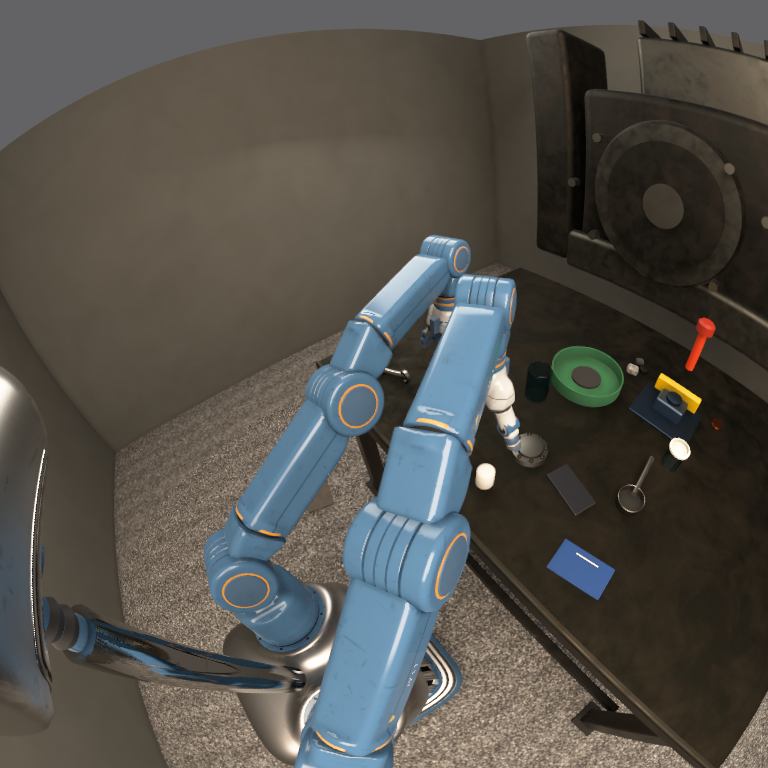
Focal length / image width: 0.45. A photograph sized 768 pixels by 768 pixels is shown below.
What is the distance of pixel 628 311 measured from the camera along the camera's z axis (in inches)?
95.58

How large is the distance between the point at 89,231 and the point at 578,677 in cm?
333.7

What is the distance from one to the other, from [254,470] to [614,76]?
375.6cm

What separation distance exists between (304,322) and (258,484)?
7.892 ft

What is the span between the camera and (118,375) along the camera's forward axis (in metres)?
2.026

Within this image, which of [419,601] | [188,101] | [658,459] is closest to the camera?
[419,601]

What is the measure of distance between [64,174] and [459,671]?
324.8cm

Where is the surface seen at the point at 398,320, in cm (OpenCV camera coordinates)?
(2.2, -9.5, 51.0)

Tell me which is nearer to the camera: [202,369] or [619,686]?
[619,686]

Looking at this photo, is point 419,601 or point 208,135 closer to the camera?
point 419,601

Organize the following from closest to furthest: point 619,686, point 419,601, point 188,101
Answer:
point 419,601
point 619,686
point 188,101

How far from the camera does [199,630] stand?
1222 mm

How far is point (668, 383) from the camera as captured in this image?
30.46 inches

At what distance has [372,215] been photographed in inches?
100.16

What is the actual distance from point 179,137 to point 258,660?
2528 mm

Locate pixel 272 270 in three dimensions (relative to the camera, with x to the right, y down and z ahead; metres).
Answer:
(-0.826, -0.841, 2.356)

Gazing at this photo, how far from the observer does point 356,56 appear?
1.696m

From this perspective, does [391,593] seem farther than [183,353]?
No

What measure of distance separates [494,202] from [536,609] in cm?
360.0

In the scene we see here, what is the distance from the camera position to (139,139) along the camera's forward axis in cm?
134.2

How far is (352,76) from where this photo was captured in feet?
5.869

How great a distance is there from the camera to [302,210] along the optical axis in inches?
87.75

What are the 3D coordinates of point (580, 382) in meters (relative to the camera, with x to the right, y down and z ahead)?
(0.598, -0.005, 0.927)
